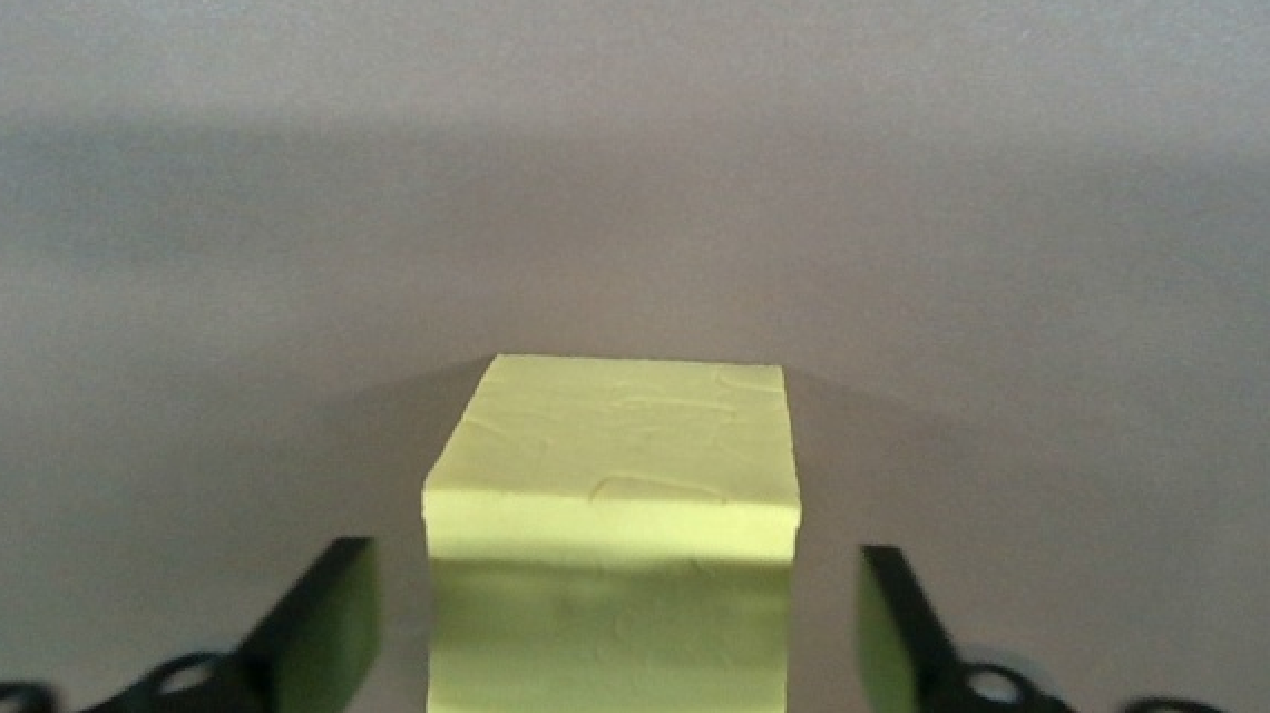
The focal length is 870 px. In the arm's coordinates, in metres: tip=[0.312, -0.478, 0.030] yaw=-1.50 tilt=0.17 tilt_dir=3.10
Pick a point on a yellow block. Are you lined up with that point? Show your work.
Yellow block: at (613, 497)
Going straight down, the gripper lands at: (618, 594)
Error right in the image ~ 0.001 m
Error up in the image ~ 0.032 m
Image right, in the arm's axes = (cos(yaw), sin(yaw)) = (cos(-1.50), sin(-1.50)) = (0.071, -0.997)
Image up, in the arm's axes = (-sin(yaw), cos(yaw)) = (0.997, 0.071)
Move = error right * image right + error up * image up = 0.001 * (0.071, -0.997) + 0.032 * (0.997, 0.071) = (0.032, 0.001) m
Target = tip + move = (0.312, -0.478) + (0.032, 0.001) = (0.344, -0.477) m
Length of the move = sqrt(0.032**2 + 0.001**2) = 0.032 m
Lined up (within 0.02 m)? 0.032 >= 0.02, so no
